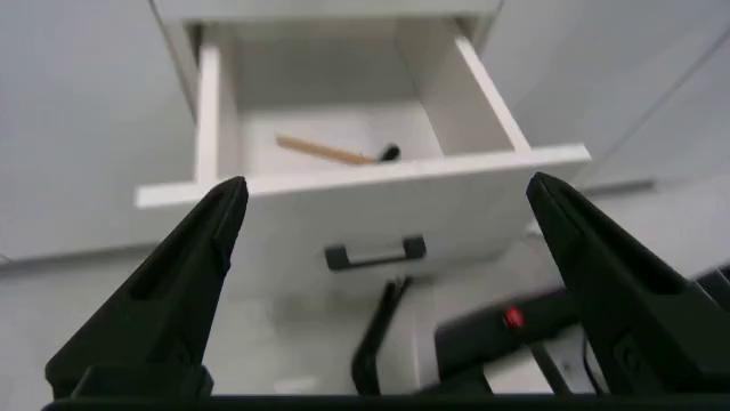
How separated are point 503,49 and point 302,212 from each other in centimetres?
34.8

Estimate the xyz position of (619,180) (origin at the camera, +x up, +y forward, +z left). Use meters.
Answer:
(0.070, 0.865, -0.604)

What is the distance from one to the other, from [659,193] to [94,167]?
1.157 m

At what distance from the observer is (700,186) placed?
0.926 meters

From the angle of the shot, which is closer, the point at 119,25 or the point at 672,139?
the point at 119,25

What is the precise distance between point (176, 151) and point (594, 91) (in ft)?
2.044

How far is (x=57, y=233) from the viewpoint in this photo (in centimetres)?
57.1

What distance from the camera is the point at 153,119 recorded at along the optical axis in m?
0.441

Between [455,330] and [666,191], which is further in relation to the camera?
[666,191]

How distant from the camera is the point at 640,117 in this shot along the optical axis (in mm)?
661

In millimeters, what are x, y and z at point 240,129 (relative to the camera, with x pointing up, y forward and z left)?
(112, 514, 170)

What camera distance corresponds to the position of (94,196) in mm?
524

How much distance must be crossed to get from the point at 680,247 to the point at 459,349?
0.663 meters

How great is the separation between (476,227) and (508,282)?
0.254 metres

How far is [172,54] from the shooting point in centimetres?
38.3

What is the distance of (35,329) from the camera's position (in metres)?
0.667

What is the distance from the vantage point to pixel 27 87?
1.243 feet

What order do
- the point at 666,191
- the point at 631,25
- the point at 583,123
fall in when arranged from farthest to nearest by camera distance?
the point at 666,191, the point at 583,123, the point at 631,25

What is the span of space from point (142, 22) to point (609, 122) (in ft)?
2.349

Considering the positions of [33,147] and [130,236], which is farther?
[130,236]

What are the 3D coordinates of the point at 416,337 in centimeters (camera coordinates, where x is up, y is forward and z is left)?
(-18.0, 52.9, -7.7)

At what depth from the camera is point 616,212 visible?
85.8 cm

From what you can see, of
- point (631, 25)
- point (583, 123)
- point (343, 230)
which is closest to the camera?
point (343, 230)
